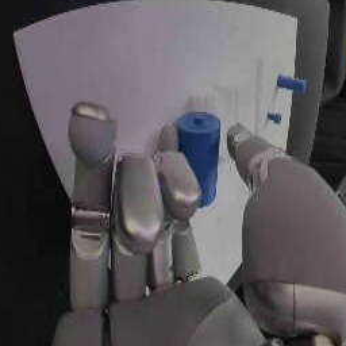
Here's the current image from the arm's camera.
The distance between the camera and the upright blue cylinder near <200, 152> comes out to 13 centimetres.
The 3D distance between the upright blue cylinder near <200, 152> and the surface at <125, 105> comes to 6 centimetres.
The picture puts the surface at <321, 69> at a depth of 45 centimetres.
